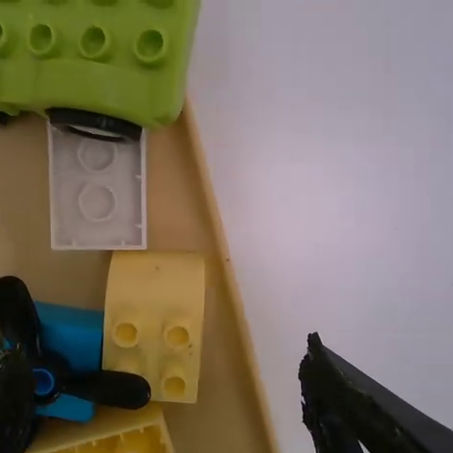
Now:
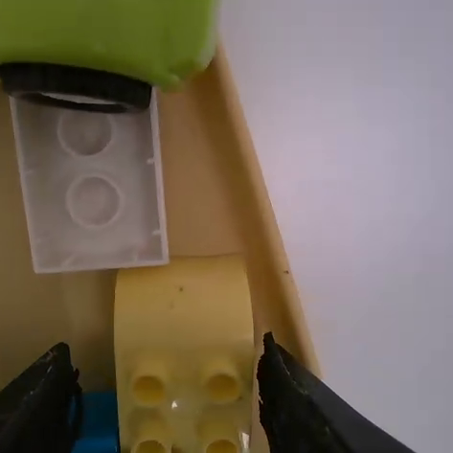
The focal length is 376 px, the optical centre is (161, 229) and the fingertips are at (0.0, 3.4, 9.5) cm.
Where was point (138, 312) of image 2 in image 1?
[125, 281]
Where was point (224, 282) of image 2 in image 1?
[188, 268]
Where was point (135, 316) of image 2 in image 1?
[119, 282]
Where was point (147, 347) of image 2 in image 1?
[128, 304]
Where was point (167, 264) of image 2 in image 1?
[146, 249]
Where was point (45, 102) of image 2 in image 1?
[72, 133]
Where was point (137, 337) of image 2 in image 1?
[119, 297]
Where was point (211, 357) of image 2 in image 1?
[172, 315]
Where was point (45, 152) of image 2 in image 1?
[68, 166]
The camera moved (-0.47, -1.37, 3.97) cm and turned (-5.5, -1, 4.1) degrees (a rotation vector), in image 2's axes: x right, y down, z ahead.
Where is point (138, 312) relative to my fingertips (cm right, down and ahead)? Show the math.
In image 1: (125, 281)
Lens distortion: small
With the camera's turn undone = (125, 281) rotated by (5.5, 1, -4.1) degrees = (134, 247)
Parallax in y = 247 - 312 = -65 px
Pixels from centre = 247 - 229 = 18 px
Depth = (focal length * move down - pixels from centre * move ahead) / parallax = (376 * (-1.37) - 18 * 3.97) / (-65) = (-515.12 - 71.46) / (-65) = -586.58 / (-65) = 9.0 cm
Right of the camera = (x - centre x) * depth / focal length = (138 - 161) * 9.0 / 376 = -0.6 cm
Down from the camera = (y - centre y) * depth / focal length = (312 - 229) * 9.0 / 376 = 2.0 cm
From the fingertips = (right, down, depth) - fingertips = (-0.6, 2.0, 9.0) - (0.0, 3.4, 9.5) = (-0.6, -1.4, -0.5) cm
Between the fingers? maybe
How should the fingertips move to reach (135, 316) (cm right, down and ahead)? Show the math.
In image 1: (119, 282)
Lens distortion: small
With the camera's turn undone = (119, 282) rotated by (5.5, 1, -4.1) degrees = (129, 248)
Parallax in y = 248 - 316 = -68 px
Pixels from centre = 248 - 229 = 19 px
Depth = (focal length * move down - pixels from centre * move ahead) / parallax = (376 * (-1.37) - 19 * 3.97) / (-68) = (-515.12 - 75.43) / (-68) = -590.55 / (-68) = 8.7 cm
Right of the camera = (x - centre x) * depth / focal length = (135 - 161) * 8.7 / 376 = -0.6 cm
Down from the camera = (y - centre y) * depth / focal length = (316 - 229) * 8.7 / 376 = 2.0 cm
From the fingertips = (right, down, depth) - fingertips = (-0.6, 2.0, 8.7) - (0.0, 3.4, 9.5) = (-0.6, -1.4, -0.8) cm
Between the fingers? maybe
